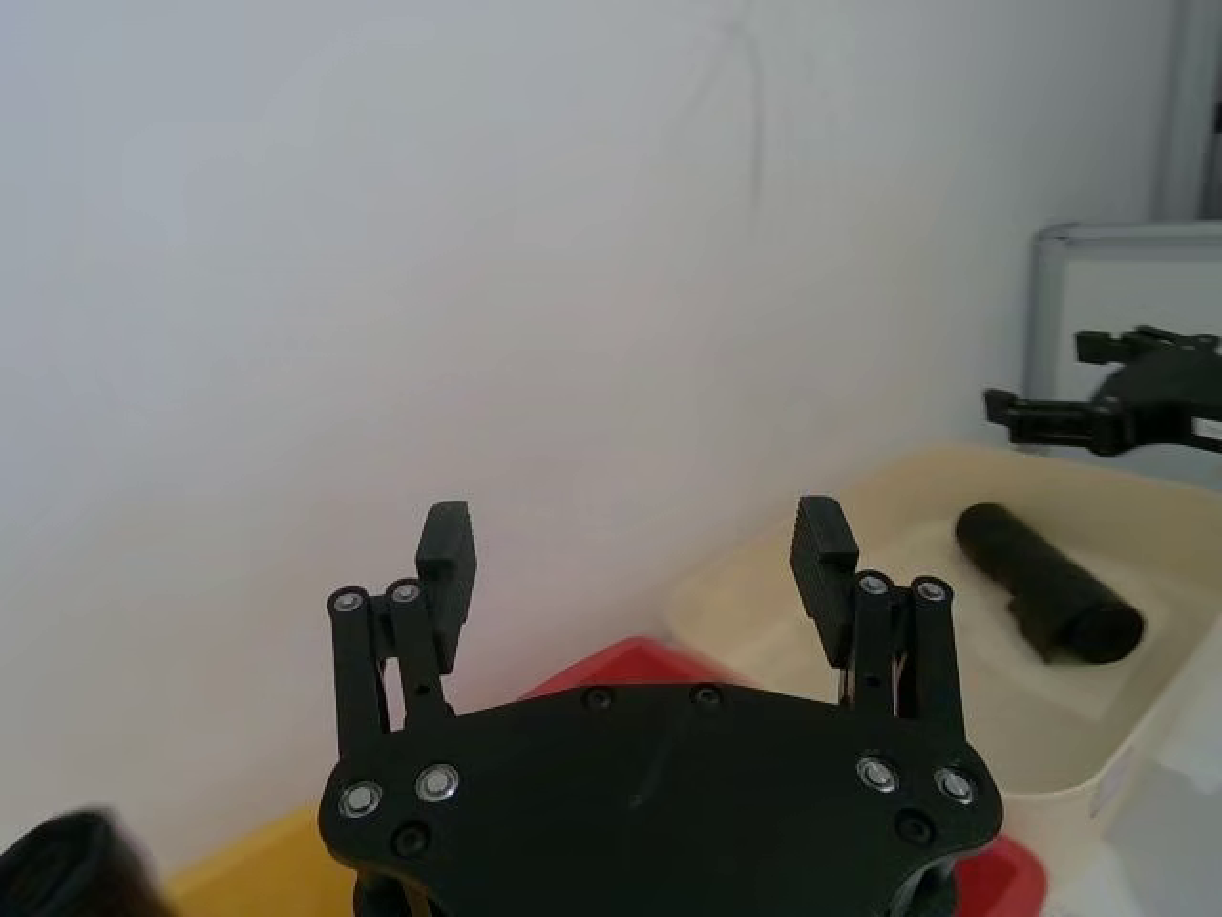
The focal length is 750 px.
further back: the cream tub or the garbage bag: The cream tub.
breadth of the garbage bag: 2.4 inches.
